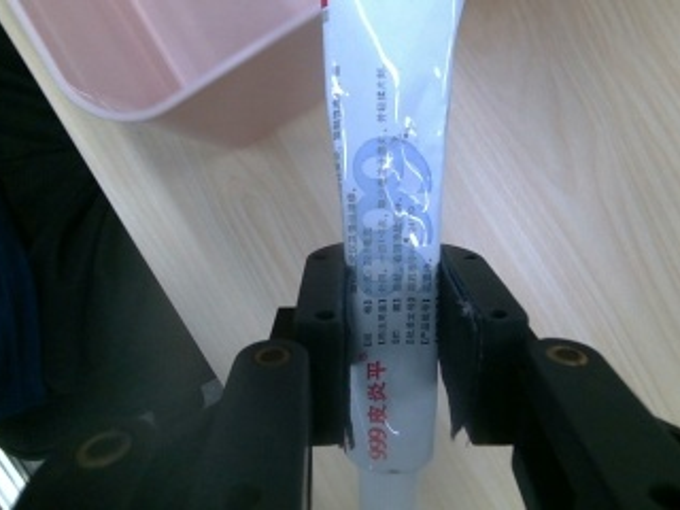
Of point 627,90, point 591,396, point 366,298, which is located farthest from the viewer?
point 627,90

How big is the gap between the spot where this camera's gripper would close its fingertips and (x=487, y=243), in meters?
0.18

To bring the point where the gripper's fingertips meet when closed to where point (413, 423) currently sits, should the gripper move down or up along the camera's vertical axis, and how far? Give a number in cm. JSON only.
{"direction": "down", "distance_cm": 3.1}

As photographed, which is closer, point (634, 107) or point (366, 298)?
point (366, 298)

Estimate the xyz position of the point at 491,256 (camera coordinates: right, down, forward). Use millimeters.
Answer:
(91, 1, 273)

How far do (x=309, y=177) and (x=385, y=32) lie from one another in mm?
194

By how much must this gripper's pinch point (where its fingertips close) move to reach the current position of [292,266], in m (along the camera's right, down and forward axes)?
(-0.040, 0.001, 0.166)

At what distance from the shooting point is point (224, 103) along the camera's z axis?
0.600ft

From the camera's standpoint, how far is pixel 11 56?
0.35 meters

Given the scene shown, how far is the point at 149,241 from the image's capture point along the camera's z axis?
0.28m

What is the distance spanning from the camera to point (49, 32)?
0.546 feet

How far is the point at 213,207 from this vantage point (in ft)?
0.91

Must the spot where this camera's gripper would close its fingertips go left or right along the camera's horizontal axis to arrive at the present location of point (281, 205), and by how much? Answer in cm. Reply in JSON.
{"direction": "left", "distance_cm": 4.6}

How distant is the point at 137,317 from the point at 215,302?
0.339ft

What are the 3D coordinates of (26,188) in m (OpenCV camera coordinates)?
(-0.229, -0.049, 0.340)

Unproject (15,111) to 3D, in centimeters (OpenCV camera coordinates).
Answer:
(-24.0, -10.6, 34.4)

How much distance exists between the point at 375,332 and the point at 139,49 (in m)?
0.24

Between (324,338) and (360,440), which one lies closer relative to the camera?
(324,338)

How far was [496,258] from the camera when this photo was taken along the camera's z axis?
27.3 centimetres

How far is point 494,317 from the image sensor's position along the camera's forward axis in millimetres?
75

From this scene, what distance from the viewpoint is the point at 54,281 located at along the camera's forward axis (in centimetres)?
33.4

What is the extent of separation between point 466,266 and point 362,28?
49 mm

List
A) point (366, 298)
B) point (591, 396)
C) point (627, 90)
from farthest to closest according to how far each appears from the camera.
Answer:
1. point (627, 90)
2. point (366, 298)
3. point (591, 396)

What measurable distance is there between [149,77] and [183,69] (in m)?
0.03

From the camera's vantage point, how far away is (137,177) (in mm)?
276

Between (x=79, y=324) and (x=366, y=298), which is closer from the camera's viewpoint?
(x=366, y=298)
